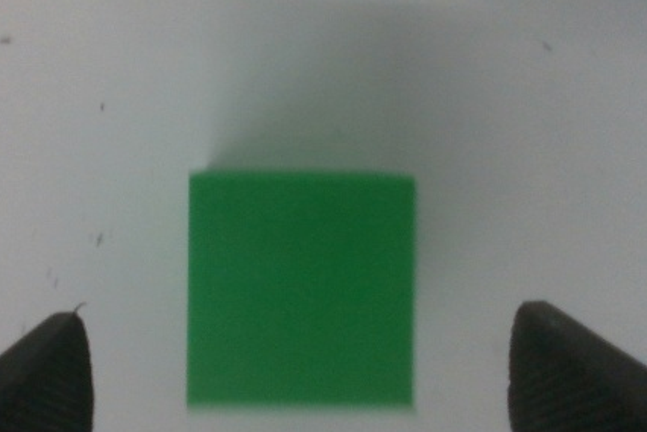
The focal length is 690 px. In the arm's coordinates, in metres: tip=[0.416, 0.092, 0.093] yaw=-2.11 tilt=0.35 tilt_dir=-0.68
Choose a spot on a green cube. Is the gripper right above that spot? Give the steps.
Green cube: pixel (299, 300)
Spot straight below the gripper: (292, 314)
Error right in the picture: about 0.002 m
Error up in the picture: about 0.002 m
Picture right, in the arm's axes = (cos(yaw), sin(yaw)) = (cos(-2.11), sin(-2.11)) = (-0.513, -0.858)
Picture up, in the arm's axes = (-sin(yaw), cos(yaw)) = (0.858, -0.513)
Move = error right * picture right + error up * picture up = 0.002 * (-0.513, -0.858) + 0.002 * (0.858, -0.513) = (0.001, -0.003) m
New position = tip + move = (0.416, 0.092) + (0.001, -0.003) = (0.417, 0.089) m
Length of the move = sqrt(0.001^2 + (-0.003)^2) = 0.003 m
Lined up (within 0.02 m)? 0.003 < 0.02, so yes
